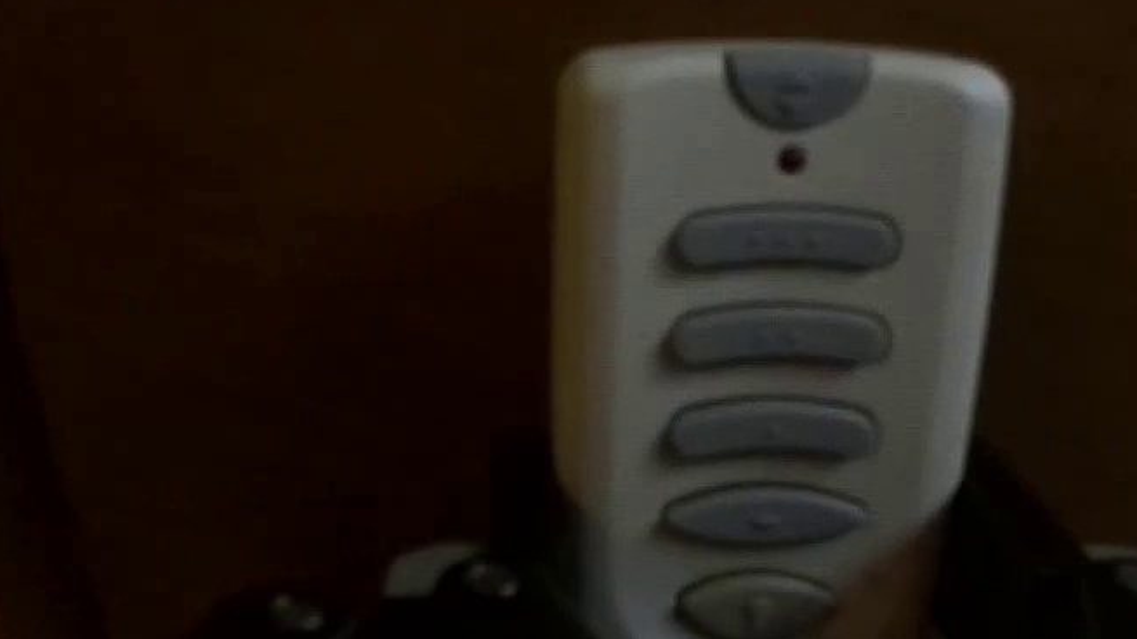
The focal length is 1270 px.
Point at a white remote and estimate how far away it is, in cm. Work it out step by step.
Pixel: (787, 282)
Endpoints: (552, 400), (969, 435)
Size in the image = √((969 − 552)² + (435 − 400)²) = 418 px
True size ≈ 4.8 cm
Distance = focal length × true size ÷ size in the image = 1270 × 4.8 ÷ 418 = 14.6 cm
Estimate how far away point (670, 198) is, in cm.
13.7
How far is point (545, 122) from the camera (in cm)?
16.8
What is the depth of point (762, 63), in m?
0.132
